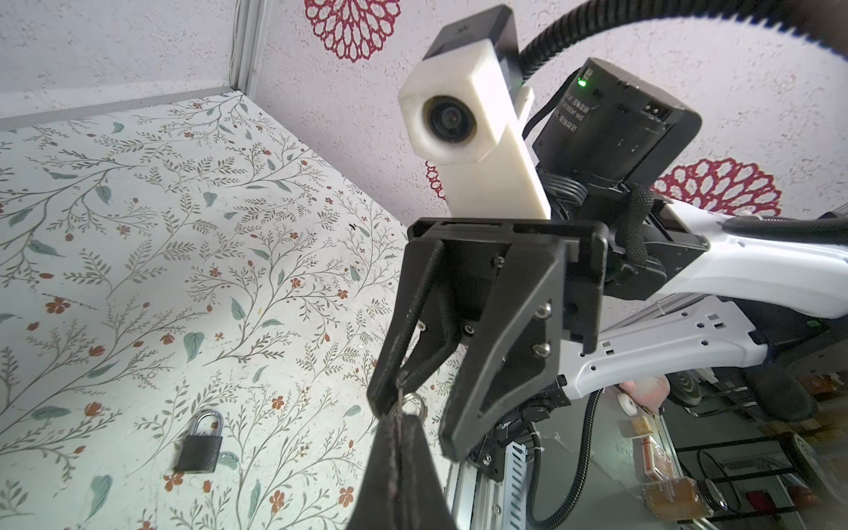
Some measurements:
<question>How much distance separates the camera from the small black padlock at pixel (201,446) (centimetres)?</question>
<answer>28.6</answer>
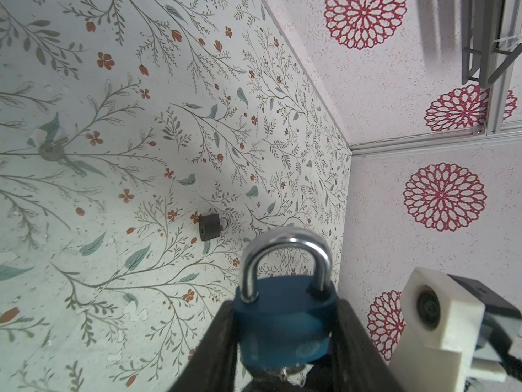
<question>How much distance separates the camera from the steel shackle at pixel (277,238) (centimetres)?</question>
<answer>7.7</answer>
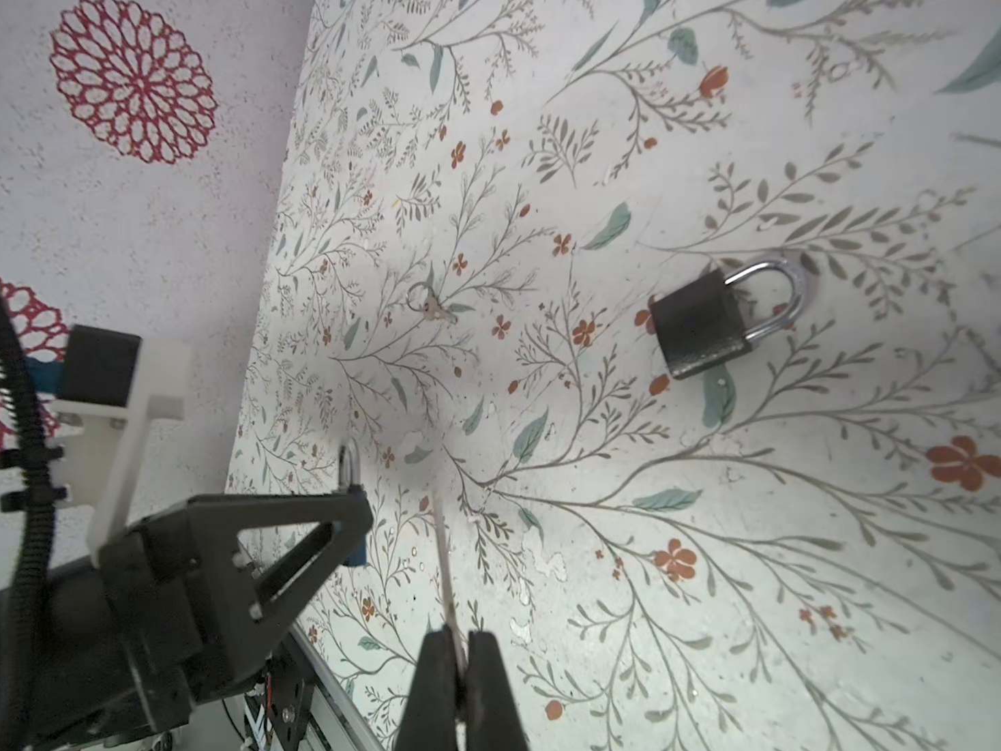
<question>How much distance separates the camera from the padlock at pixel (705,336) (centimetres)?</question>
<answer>17.3</answer>
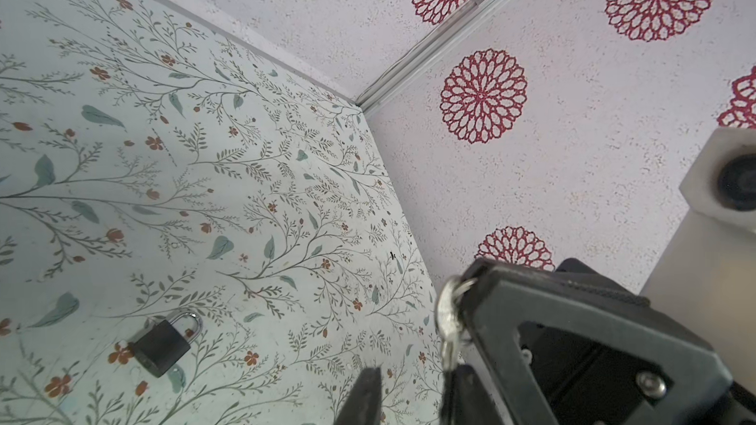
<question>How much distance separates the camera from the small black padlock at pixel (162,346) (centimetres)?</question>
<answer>26.2</answer>
